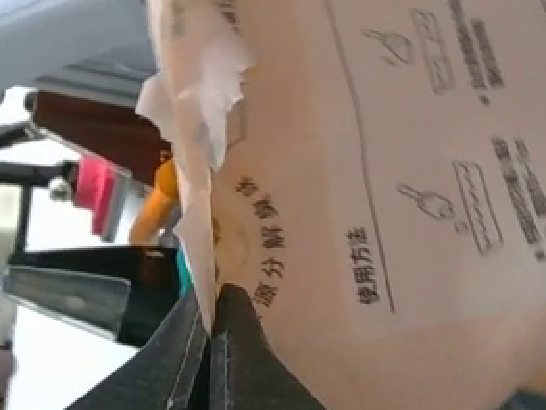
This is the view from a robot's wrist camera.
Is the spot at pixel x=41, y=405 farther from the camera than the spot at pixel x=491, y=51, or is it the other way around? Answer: the spot at pixel x=41, y=405
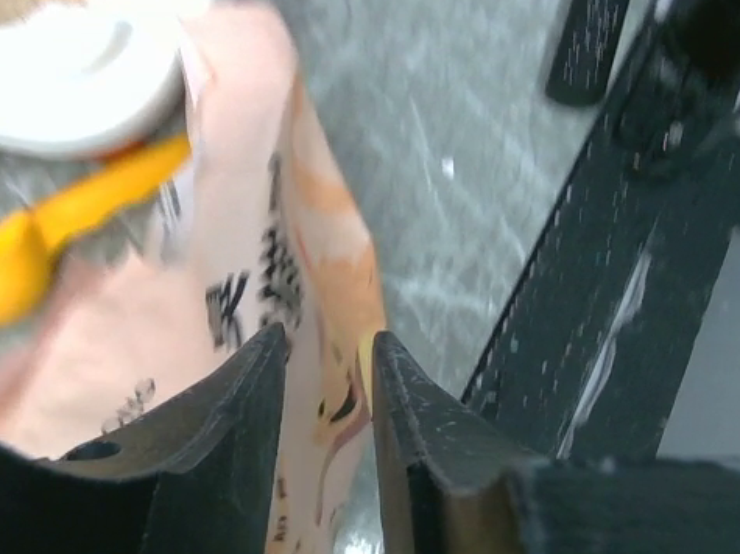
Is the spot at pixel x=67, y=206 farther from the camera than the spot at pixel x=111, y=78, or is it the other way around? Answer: the spot at pixel x=67, y=206
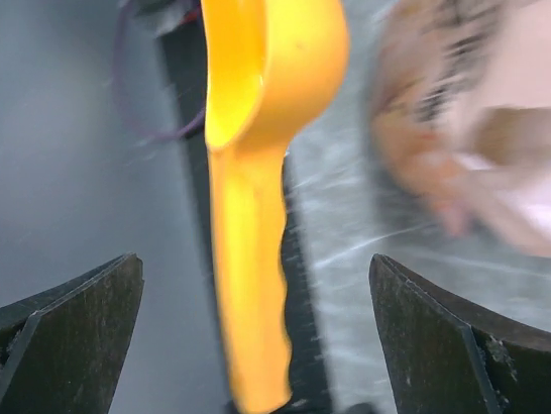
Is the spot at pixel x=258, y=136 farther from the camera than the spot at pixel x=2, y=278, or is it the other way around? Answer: the spot at pixel x=2, y=278
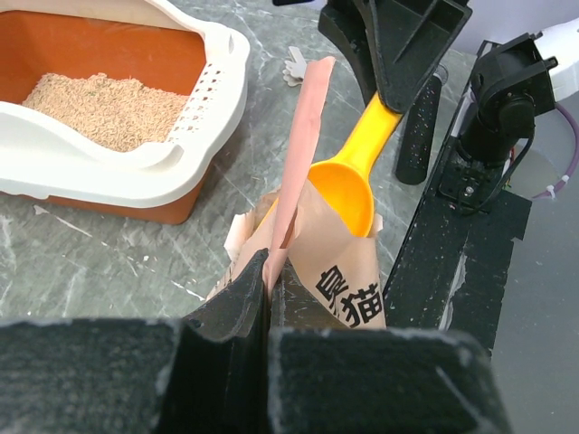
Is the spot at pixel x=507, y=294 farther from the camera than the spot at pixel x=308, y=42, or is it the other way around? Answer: the spot at pixel x=308, y=42
